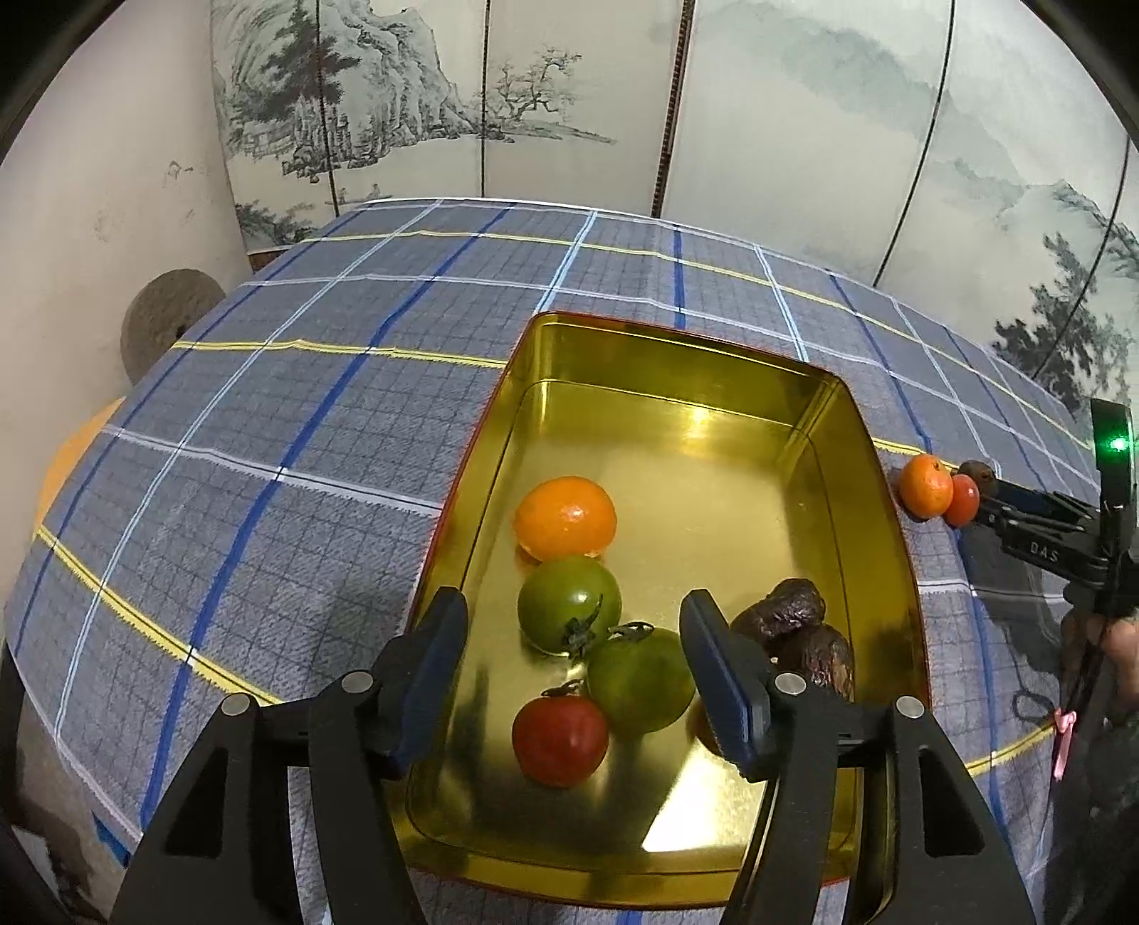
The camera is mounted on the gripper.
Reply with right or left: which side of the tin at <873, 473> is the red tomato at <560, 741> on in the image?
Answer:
left
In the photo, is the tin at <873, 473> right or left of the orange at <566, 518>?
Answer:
right
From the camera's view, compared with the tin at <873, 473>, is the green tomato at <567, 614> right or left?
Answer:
left
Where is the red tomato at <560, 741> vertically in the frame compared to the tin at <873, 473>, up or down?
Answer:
down
